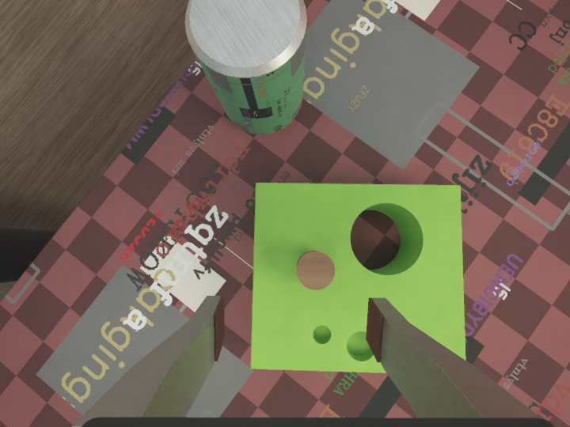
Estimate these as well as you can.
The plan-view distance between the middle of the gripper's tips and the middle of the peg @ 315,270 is 2.2 centimeters.
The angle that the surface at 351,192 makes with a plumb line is 90°.
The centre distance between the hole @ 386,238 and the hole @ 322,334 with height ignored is 8.3 centimeters.
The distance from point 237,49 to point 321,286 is 15.3 centimeters.
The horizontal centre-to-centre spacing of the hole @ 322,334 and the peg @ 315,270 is 4.8 centimeters.
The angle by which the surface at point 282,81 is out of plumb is 0°.
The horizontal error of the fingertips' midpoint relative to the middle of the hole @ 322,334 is 3.5 centimeters.
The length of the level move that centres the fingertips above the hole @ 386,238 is 7.6 centimeters.
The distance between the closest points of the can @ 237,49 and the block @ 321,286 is 5.3 centimeters.
